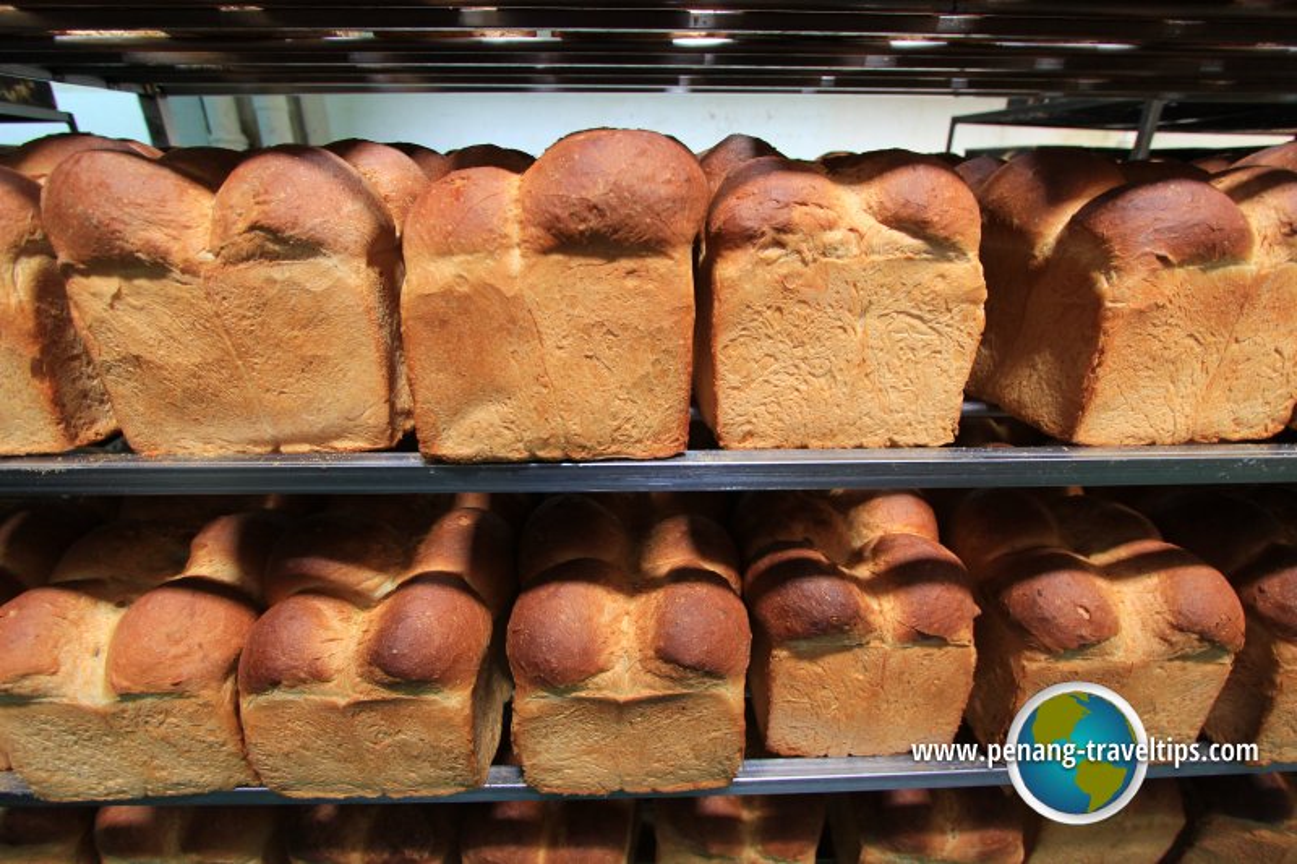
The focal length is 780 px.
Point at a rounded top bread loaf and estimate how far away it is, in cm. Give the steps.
Pixel: (1083, 574)
Opposite edges: (950, 526), (1242, 626)
Size in pixels = sqrt((1242 - 950)**2 + (626 - 526)**2) = 309 px
Physical size ~ 15.2 cm
Depth = focal length * physical size / size in pixels = 780 * 15.2 / 309 = 38.4 cm
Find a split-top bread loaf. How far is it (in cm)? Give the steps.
Pixel: (234, 299)
Opposite edges: (42, 201), (402, 389)
Size in pixels = sqrt((402 - 42)**2 + (389 - 201)**2) = 406 px
Physical size ~ 16.9 cm
Depth = focal length * physical size / size in pixels = 780 * 16.9 / 406 = 32.5 cm
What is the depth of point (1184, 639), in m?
0.37
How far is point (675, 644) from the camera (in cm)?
35.1
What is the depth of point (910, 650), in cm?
37.2
